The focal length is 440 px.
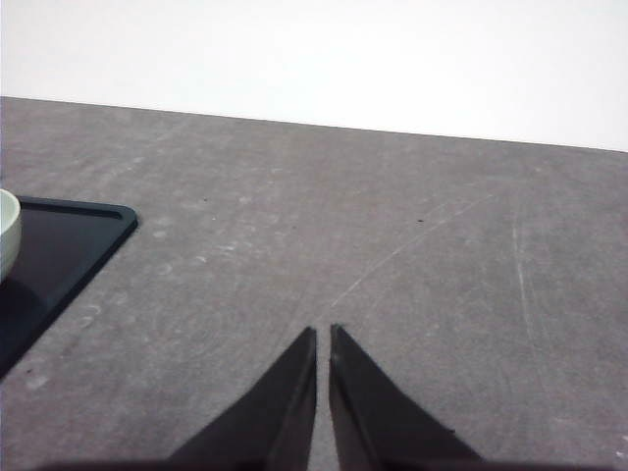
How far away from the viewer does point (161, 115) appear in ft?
2.291

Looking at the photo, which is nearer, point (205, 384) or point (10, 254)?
point (205, 384)

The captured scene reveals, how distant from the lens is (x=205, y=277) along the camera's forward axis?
1.158 ft

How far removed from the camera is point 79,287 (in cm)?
32.8

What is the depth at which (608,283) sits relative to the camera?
0.382 metres

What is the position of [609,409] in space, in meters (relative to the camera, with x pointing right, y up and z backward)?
(0.173, -0.106, -0.268)

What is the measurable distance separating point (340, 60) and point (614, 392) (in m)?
0.535

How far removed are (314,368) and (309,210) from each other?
361mm

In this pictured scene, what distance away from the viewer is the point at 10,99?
0.716m

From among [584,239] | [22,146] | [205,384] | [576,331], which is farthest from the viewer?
[22,146]

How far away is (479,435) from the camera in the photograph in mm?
247

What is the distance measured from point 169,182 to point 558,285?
40.2cm

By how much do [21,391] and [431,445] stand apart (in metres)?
0.268

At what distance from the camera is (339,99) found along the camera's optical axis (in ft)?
2.226

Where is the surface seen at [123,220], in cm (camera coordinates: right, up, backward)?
(-18.4, 1.3, -41.1)

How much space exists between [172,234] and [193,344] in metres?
0.145

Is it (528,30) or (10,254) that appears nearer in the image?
(10,254)

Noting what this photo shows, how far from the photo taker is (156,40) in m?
0.657

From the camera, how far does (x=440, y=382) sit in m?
0.278

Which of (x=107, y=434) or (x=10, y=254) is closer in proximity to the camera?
(x=107, y=434)

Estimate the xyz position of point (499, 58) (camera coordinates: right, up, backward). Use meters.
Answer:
(0.251, 0.249, -0.631)

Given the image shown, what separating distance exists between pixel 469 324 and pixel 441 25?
0.462 metres

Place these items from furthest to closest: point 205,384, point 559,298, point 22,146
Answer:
point 22,146 > point 559,298 > point 205,384
